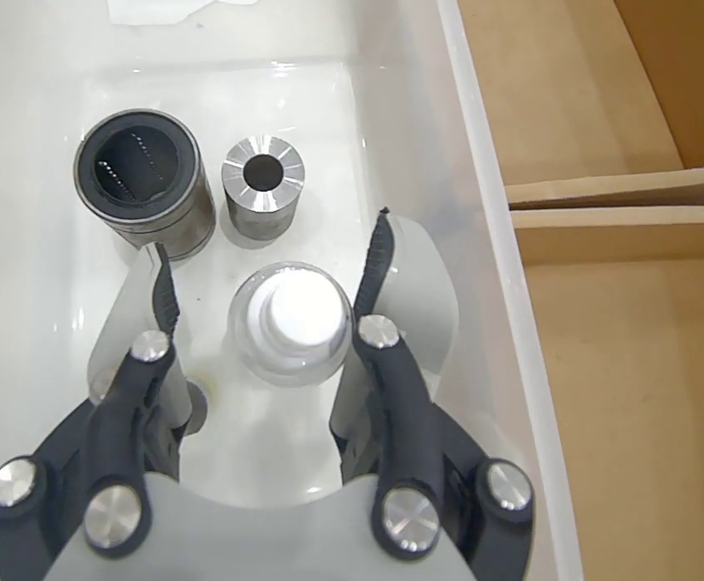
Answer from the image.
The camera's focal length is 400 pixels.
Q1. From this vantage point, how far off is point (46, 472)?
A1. approx. 2.5 in

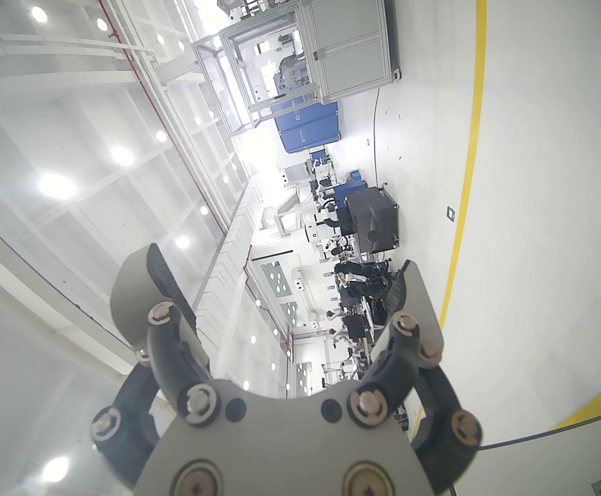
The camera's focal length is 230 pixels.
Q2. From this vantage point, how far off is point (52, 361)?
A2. approx. 106.7 in

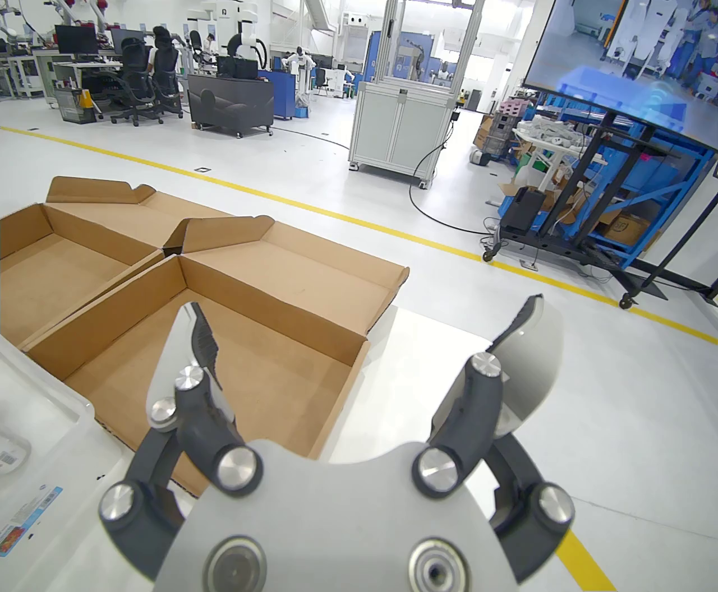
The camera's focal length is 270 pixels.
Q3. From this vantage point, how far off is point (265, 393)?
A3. approx. 13.2 in

